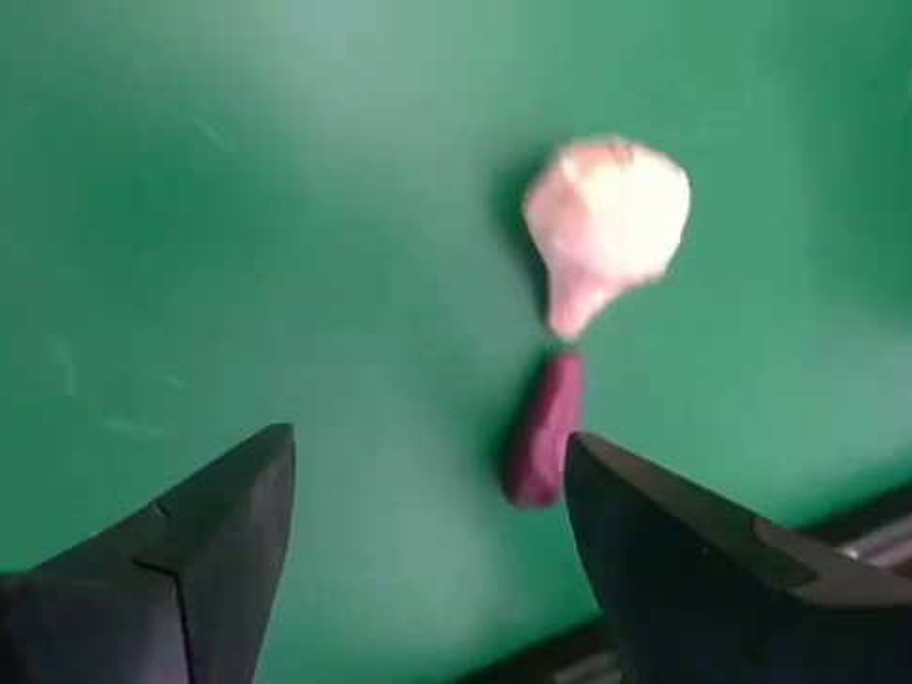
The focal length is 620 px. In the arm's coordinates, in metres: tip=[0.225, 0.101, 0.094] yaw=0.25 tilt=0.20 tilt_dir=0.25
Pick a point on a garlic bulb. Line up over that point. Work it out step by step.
Garlic bulb: at (603, 215)
Going straight down, the gripper lands at: (352, 300)
Offset right in the picture ≈ 0.062 m
Offset up in the picture ≈ 0.031 m
Picture right, in the arm's axes = (cos(yaw), sin(yaw)) = (cos(0.25), sin(0.25)) = (0.969, 0.247)
Picture up, in the arm's axes = (-sin(yaw), cos(yaw)) = (-0.247, 0.969)
Move = offset right · picture right + offset up · picture up = 0.062 · (0.969, 0.247) + 0.031 · (-0.247, 0.969) = (0.052, 0.045) m
New position = tip + move = (0.225, 0.101) + (0.052, 0.045) = (0.277, 0.146) m
Distance to move = √(0.052² + 0.045²) = 0.069 m
Already lined up (within 0.02 m)? 0.069 ≥ 0.02, so no
